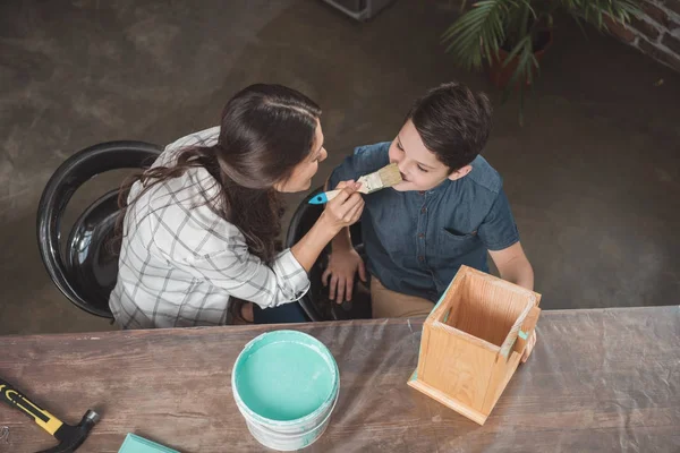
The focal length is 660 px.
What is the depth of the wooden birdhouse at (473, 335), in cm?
123.5
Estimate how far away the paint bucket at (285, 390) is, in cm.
116.1
